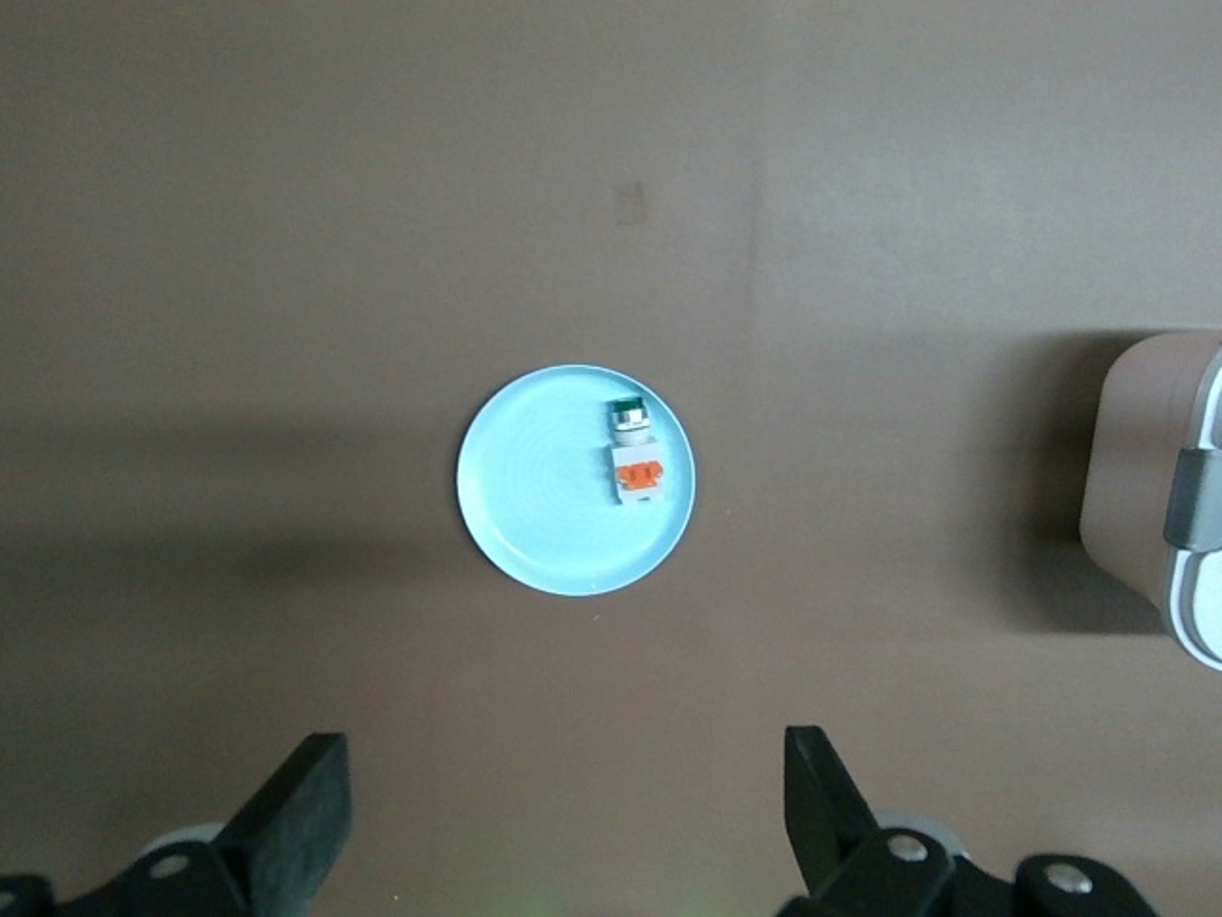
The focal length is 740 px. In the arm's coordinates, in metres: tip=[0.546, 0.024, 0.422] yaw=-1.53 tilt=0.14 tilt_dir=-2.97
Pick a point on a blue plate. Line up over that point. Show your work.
Blue plate: at (545, 514)
Where the gripper would land: (594, 426)
Error right in the picture ≈ -0.042 m
Error up in the picture ≈ -0.069 m
Picture right, in the arm's axes = (cos(yaw), sin(yaw)) = (cos(-1.53), sin(-1.53)) = (0.041, -0.999)
Picture up, in the arm's axes = (-sin(yaw), cos(yaw)) = (0.999, 0.041)
Move = error right * picture right + error up * picture up = -0.042 * (0.041, -0.999) + (-0.069) * (0.999, 0.041) = (-0.071, 0.039) m
Target = tip + move = (0.546, 0.024) + (-0.071, 0.039) = (0.475, 0.063) m
Length of the move = sqrt((-0.071)^2 + 0.039^2) = 0.081 m
Lined up to begin with (within 0.02 m)? 0.081 >= 0.02, so no
